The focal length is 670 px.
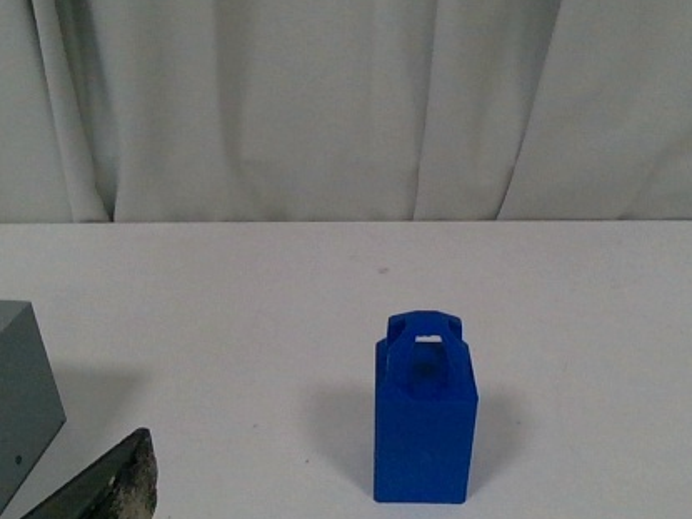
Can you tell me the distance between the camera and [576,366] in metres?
0.414

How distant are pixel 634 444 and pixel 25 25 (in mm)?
503

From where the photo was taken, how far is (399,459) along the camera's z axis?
30.2cm

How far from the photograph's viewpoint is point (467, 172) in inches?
22.46

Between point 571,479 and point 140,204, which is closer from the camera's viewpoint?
point 571,479

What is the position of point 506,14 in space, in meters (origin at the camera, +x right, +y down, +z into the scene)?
(0.119, -0.181, 0.499)

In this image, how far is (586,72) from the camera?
506 millimetres

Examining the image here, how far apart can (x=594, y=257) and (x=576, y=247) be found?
0.067 ft

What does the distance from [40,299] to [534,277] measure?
37.4cm

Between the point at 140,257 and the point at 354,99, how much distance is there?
0.713ft

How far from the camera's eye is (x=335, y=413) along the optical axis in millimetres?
377

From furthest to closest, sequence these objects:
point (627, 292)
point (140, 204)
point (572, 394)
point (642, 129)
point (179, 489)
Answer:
point (140, 204) > point (642, 129) > point (627, 292) > point (572, 394) > point (179, 489)

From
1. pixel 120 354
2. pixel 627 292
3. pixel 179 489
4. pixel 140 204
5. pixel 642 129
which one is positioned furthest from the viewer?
pixel 140 204

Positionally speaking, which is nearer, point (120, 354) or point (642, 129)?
point (120, 354)

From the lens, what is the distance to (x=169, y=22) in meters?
0.508

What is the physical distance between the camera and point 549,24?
49.6cm

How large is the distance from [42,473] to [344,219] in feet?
1.122

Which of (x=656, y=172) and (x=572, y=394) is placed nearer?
(x=572, y=394)

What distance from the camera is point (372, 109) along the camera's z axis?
54.4 centimetres

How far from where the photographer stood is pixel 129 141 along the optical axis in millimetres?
561

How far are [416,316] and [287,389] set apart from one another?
0.436ft

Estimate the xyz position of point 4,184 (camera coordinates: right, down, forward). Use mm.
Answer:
(-300, -65, 592)

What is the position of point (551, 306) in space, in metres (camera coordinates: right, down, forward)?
(0.150, 0.034, 0.480)
